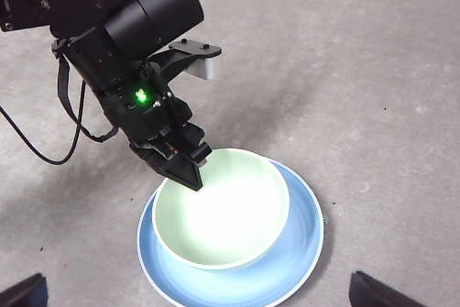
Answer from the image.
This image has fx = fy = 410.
(1) Is the plate at [291, 261] to be moved right or left in the image to line up with the gripper, which stays still?
Solution: Left.
(2) the move from the plate at [291, 261] to the bowl at [218, 210] in camera left/right, up/down, forward/back? Give it in meters.
Solution: 0.07 m left, 0.05 m up, 0.03 m forward.
